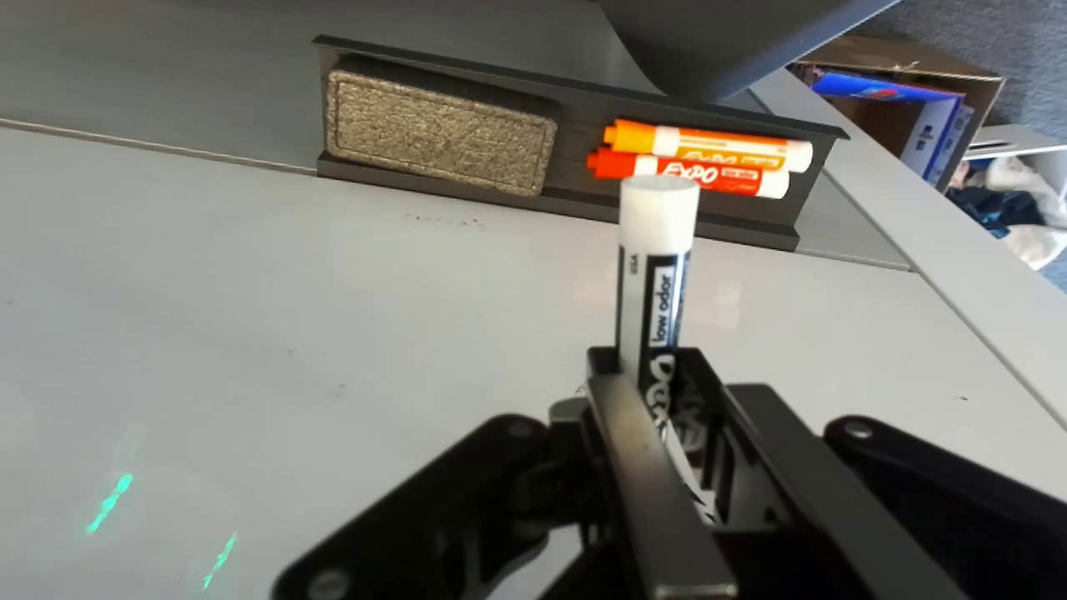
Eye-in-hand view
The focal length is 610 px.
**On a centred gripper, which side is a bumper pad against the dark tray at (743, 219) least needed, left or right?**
Left.

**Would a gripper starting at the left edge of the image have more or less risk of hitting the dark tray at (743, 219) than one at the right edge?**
Less.

